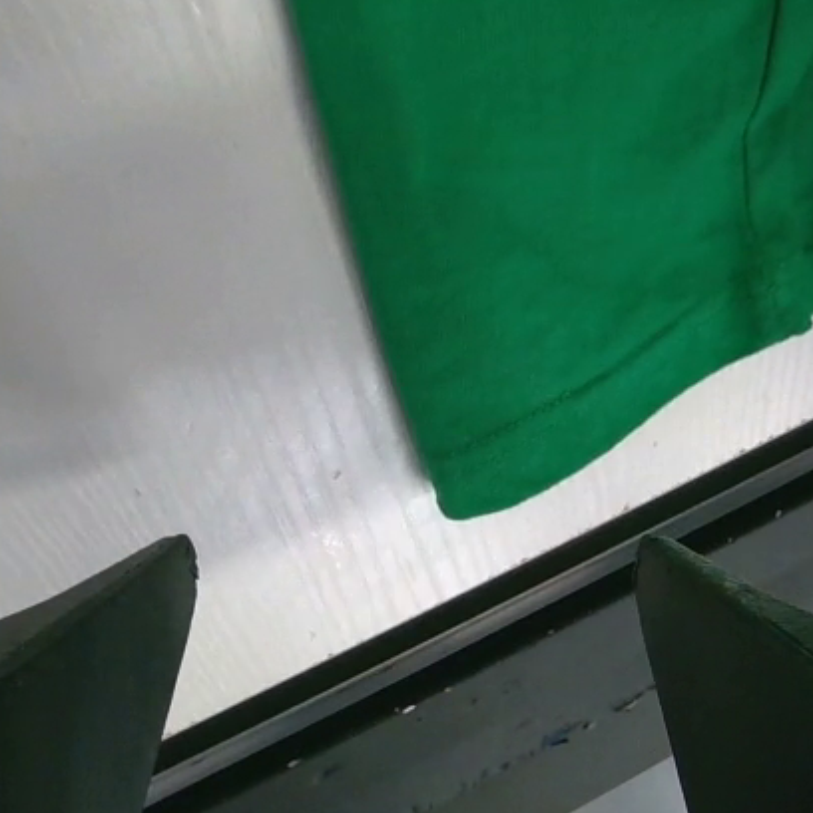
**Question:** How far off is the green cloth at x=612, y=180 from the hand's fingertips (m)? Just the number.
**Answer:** 0.099

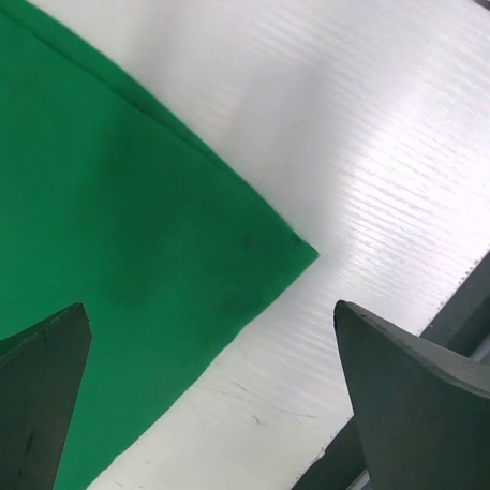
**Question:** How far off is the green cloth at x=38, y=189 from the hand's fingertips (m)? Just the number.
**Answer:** 0.110

